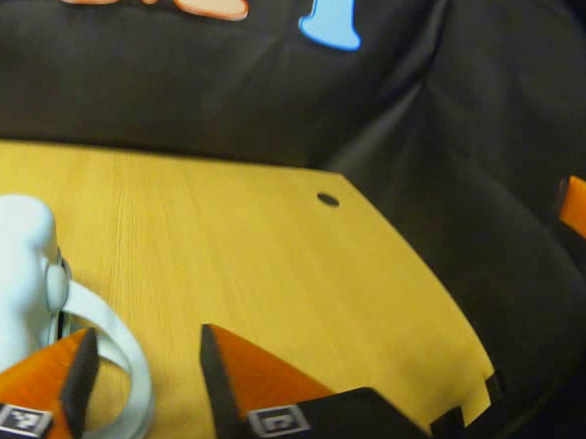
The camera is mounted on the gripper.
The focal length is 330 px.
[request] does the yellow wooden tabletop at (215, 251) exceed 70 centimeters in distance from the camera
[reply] no
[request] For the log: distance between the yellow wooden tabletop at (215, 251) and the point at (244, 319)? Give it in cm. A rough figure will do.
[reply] 12
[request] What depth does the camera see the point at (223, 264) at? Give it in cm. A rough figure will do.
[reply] 41
